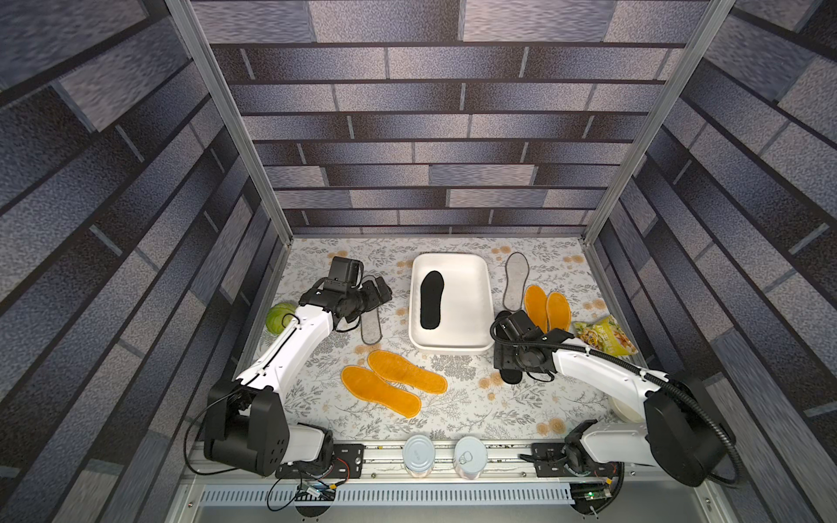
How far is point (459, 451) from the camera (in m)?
0.725
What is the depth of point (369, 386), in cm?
86.7
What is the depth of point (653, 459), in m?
0.467
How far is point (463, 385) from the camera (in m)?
0.877
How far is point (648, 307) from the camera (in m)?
0.949
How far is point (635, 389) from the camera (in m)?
0.470
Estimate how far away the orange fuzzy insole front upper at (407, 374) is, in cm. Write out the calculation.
Edges: (368, 358), (446, 389)
True size: about 23.8 cm
Size in the image = sqrt((446 - 368)^2 + (389 - 358)^2) = 84 px
Focal length: about 320 px
Depth = focal length * true size / size in the image = 320 * 23.8 / 84 = 90.7 cm
